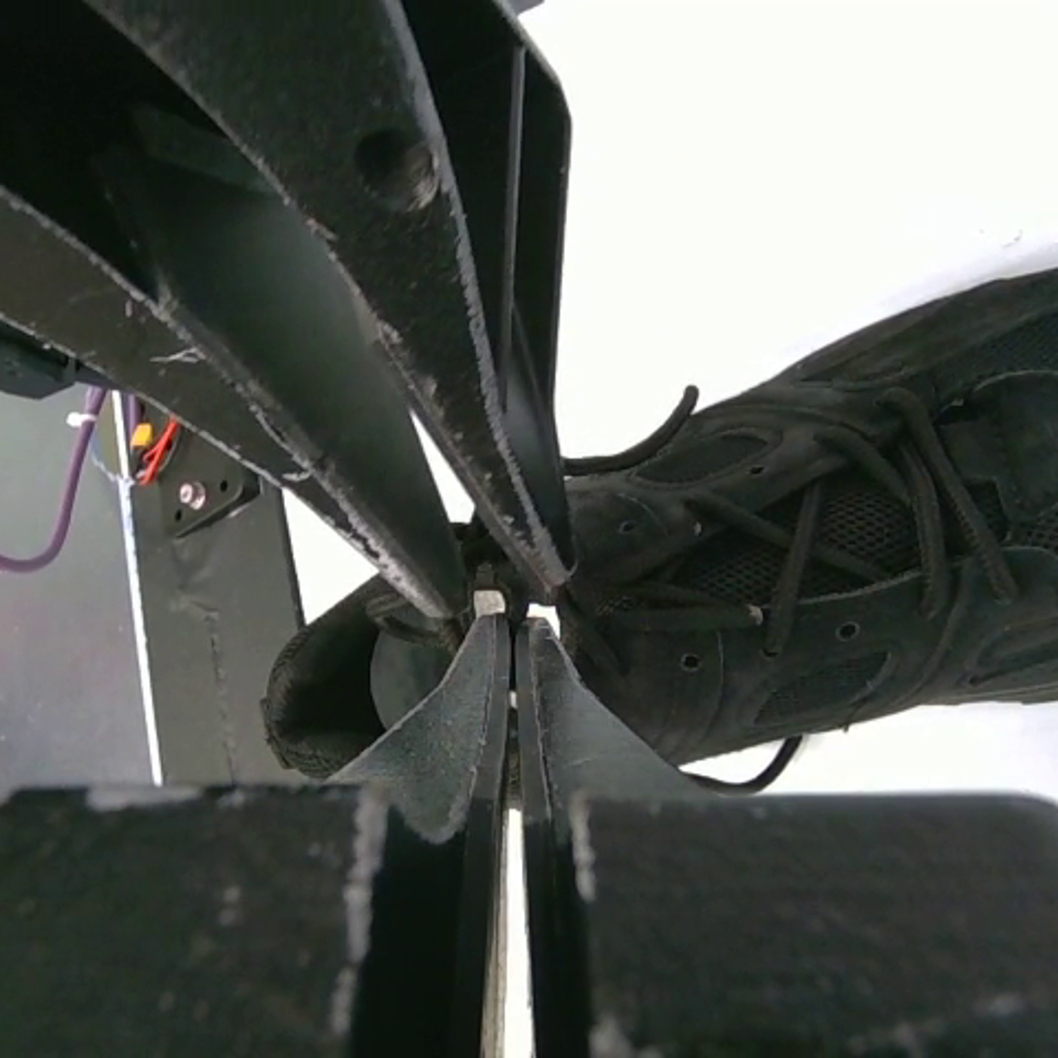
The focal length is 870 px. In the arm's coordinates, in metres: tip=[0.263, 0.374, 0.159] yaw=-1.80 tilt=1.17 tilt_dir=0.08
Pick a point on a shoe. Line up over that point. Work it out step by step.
Shoe: pixel (955, 512)
Where the gripper would land: (608, 640)
Offset right in the image ~ 0.062 m
Offset up in the image ~ 0.023 m
Image right, in the arm's axes = (cos(yaw), sin(yaw)) = (cos(-1.80), sin(-1.80)) = (-0.227, -0.974)
Image up, in the arm's axes = (-sin(yaw), cos(yaw)) = (0.974, -0.227)
Move = offset right * image right + offset up * image up = 0.062 * (-0.227, -0.974) + 0.023 * (0.974, -0.227) = (0.008, -0.066) m
Target = tip + move = (0.263, 0.374) + (0.008, -0.066) = (0.271, 0.308) m
Length of the move = sqrt(0.008**2 + (-0.066)**2) = 0.066 m
Lined up already (within 0.02 m)? 0.066 >= 0.02, so no
